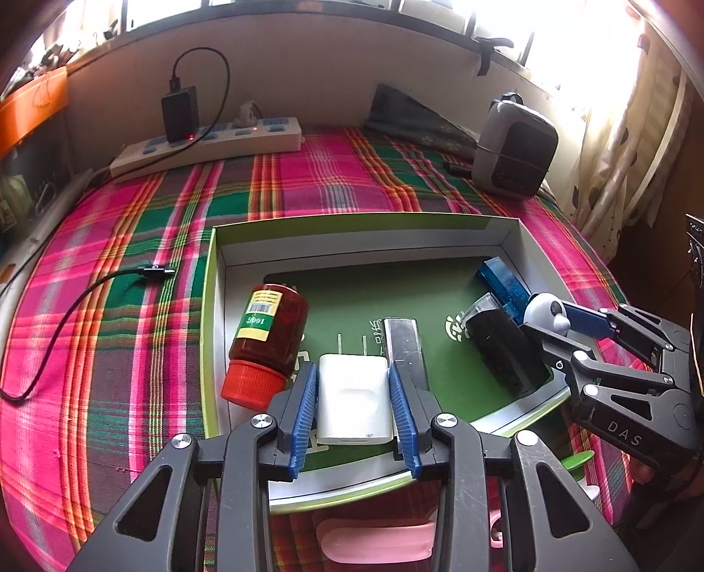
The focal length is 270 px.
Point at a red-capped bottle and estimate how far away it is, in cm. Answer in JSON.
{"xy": [269, 332], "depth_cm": 11.1}
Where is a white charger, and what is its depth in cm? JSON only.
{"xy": [353, 384], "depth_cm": 11.4}
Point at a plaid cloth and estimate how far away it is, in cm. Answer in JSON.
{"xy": [145, 374], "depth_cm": 11.6}
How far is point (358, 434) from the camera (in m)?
0.101
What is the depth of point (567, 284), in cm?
22.5
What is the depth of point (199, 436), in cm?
10.5
